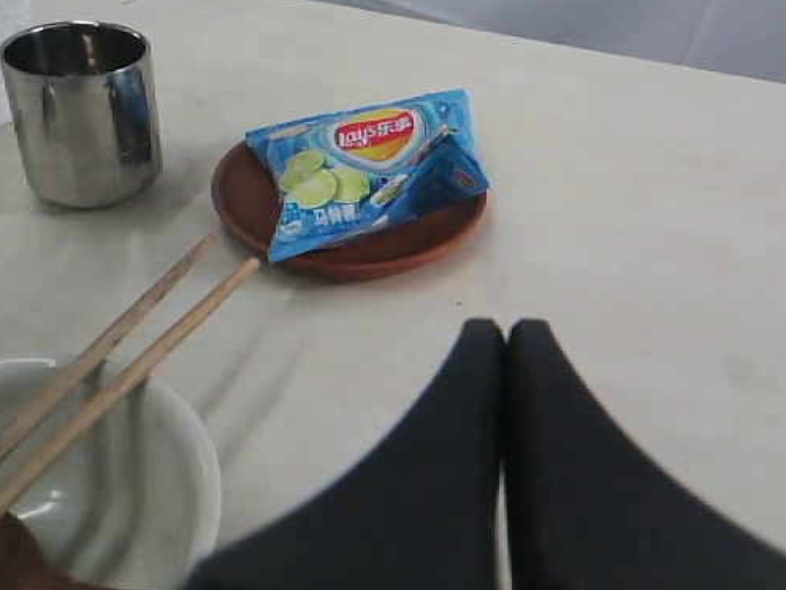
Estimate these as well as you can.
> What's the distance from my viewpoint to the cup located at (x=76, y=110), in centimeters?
That's 37.9 cm.
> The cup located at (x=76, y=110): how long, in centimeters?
9.9 cm, roughly.
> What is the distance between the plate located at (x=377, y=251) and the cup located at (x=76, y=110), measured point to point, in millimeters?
Straight line: 160 mm.
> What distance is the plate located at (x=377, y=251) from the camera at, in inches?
Somewhere near 16.1 in.
